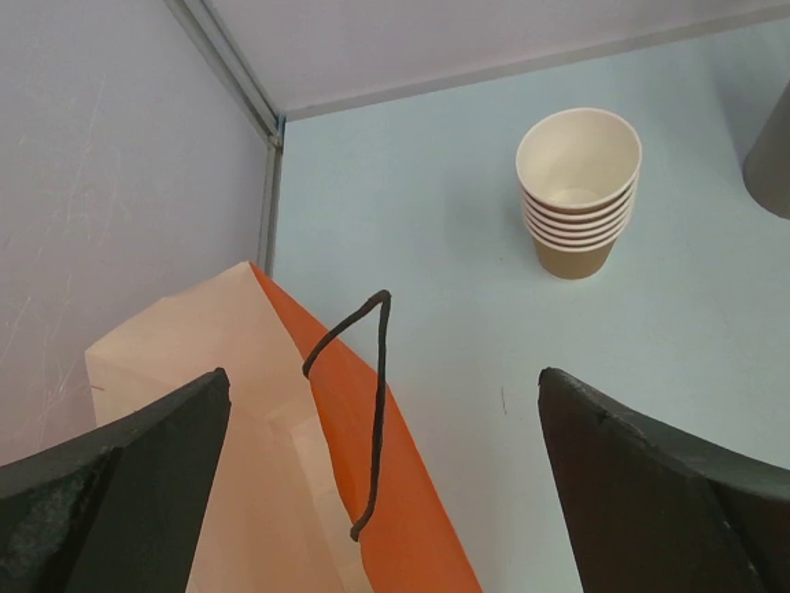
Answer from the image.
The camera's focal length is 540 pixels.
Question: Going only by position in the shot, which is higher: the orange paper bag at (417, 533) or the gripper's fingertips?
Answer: the gripper's fingertips

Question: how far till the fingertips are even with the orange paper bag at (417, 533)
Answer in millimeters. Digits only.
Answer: 24

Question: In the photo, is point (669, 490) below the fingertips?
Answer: yes

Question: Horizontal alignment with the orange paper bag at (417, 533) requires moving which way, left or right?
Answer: right

